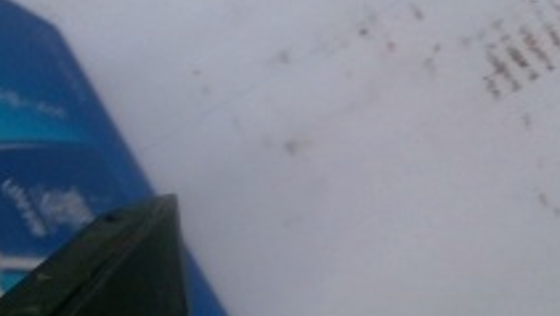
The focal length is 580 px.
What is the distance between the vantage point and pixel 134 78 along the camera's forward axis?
1.128 ft

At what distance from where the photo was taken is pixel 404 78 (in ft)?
1.046

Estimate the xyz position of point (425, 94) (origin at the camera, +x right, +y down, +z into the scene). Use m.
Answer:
(0.083, -0.036, 0.316)

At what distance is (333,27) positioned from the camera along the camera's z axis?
327 millimetres

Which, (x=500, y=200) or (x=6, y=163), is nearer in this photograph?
(x=6, y=163)

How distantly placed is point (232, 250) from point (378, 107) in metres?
0.115

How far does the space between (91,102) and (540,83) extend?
0.246m

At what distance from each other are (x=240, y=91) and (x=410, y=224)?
122mm

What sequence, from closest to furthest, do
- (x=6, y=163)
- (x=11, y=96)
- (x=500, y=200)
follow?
(x=6, y=163) < (x=11, y=96) < (x=500, y=200)

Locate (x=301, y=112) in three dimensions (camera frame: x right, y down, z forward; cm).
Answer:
(1.3, -2.5, 32.7)

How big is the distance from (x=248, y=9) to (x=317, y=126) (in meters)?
0.077

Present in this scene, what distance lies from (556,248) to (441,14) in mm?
146

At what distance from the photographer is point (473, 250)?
12.12 inches

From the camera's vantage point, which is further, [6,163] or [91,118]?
[91,118]

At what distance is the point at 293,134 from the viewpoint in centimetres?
32.8

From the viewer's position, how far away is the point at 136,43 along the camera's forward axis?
34.5 centimetres

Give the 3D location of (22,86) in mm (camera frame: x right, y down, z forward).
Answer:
(-107, -30, 262)

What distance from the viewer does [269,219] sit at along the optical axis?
0.328 metres

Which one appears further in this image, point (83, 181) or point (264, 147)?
point (264, 147)

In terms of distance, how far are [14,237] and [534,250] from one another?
0.251 meters

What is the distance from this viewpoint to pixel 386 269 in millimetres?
315

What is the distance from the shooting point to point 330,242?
0.321 metres

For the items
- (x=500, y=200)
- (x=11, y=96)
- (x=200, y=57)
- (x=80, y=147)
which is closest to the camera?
(x=11, y=96)
